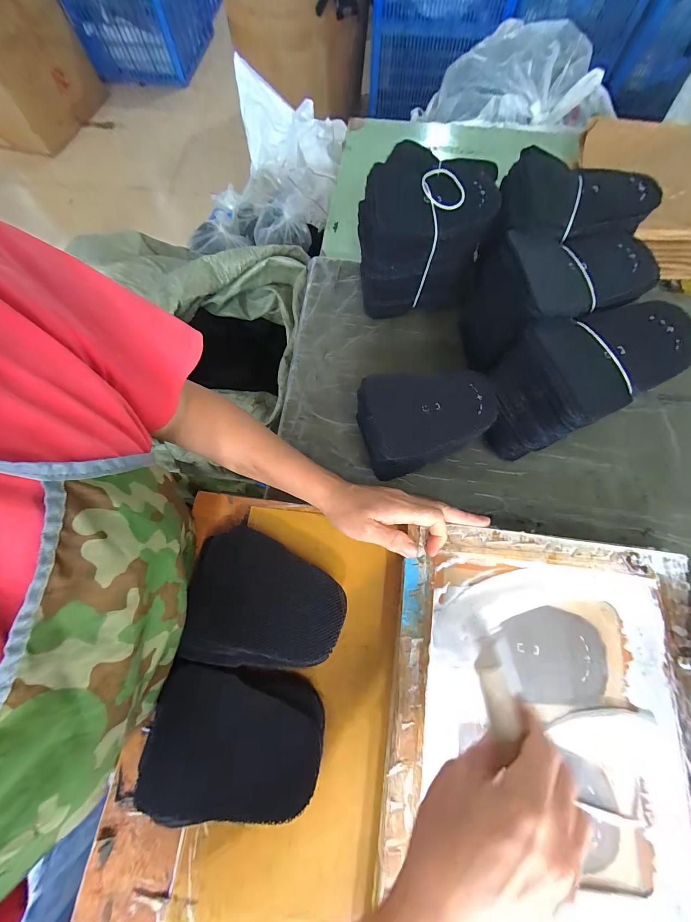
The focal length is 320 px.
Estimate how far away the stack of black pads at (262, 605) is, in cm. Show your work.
Endpoints: (187, 597), (346, 597)
True size ≈ 15.9 cm
Size in the image = 346 - 187 = 159 px
Distance = focal length · true size / size in the image = 320 · 15.9 / 159 = 32.0 cm
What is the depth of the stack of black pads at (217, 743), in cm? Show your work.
Endpoints: (143, 748), (323, 748)
True size ≈ 16.0 cm
Size in the image = 323 - 143 = 180 px
Distance = focal length · true size / size in the image = 320 · 16.0 / 180 = 28.4 cm
